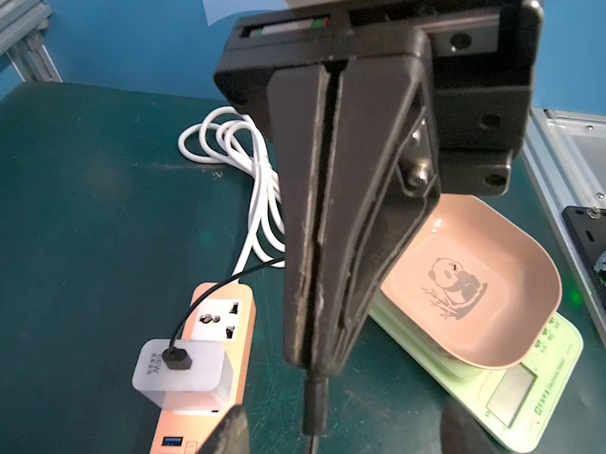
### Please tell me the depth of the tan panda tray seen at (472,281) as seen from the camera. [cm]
31.3 centimeters

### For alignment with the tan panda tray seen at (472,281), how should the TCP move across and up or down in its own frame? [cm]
right: 11.6 centimeters, then down: 10.7 centimeters

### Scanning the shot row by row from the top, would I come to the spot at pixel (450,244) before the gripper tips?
yes

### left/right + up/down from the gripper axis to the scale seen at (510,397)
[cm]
right: 13.1 centimeters, then down: 15.9 centimeters

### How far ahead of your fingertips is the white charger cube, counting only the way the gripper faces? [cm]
7.2 centimeters

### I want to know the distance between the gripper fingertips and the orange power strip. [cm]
19.1 centimeters

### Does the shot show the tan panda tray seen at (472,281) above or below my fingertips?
above

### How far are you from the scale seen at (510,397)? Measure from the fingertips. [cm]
23.8 centimeters

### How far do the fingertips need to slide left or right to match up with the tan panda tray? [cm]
right: 11.6 centimeters

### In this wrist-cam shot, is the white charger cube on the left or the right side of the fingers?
left

